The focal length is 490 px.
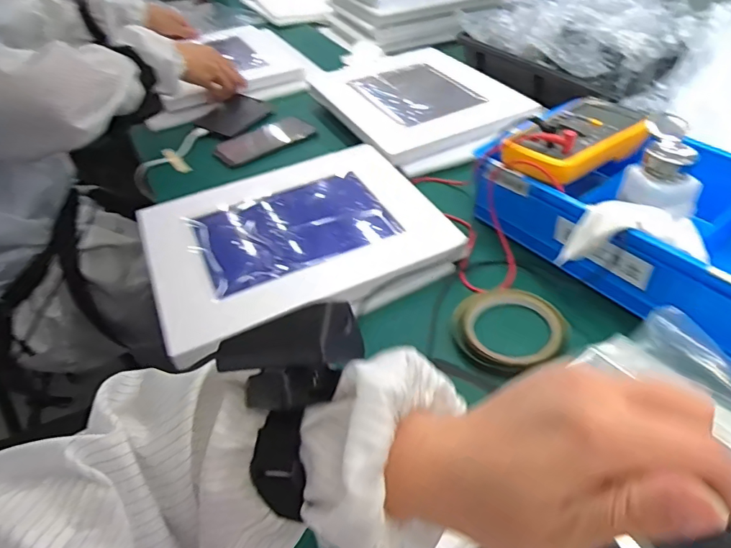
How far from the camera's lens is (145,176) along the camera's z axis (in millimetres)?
752

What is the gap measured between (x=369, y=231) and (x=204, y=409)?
333 millimetres

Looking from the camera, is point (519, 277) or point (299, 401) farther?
point (519, 277)

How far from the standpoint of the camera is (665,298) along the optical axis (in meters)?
0.40

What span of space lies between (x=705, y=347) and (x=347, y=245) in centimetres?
34.3

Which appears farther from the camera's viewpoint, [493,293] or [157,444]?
[493,293]

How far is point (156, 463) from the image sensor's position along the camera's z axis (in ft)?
0.79

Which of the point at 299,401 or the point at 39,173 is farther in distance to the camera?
the point at 39,173

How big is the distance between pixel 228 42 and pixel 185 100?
1.015ft

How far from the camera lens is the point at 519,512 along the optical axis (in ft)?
0.53

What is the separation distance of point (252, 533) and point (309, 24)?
115.2 centimetres

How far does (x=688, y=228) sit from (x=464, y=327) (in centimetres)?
21.1

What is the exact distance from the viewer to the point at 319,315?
0.747 feet

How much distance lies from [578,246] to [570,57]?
416 mm

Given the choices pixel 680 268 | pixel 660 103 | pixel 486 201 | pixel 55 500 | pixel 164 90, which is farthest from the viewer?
pixel 164 90

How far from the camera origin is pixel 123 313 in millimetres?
948

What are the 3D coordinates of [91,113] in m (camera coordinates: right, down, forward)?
(-0.335, -0.198, 0.643)

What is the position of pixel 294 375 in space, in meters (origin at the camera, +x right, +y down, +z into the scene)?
(-0.031, 0.046, 0.225)

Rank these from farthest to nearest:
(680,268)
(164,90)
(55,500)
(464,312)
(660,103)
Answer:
1. (164,90)
2. (660,103)
3. (464,312)
4. (680,268)
5. (55,500)

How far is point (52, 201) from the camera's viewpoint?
0.87m

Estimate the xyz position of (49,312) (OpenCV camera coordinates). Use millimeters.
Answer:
(-498, 61, 835)

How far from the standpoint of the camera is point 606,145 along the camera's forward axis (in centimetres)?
48.2

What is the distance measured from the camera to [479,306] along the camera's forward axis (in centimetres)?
47.0
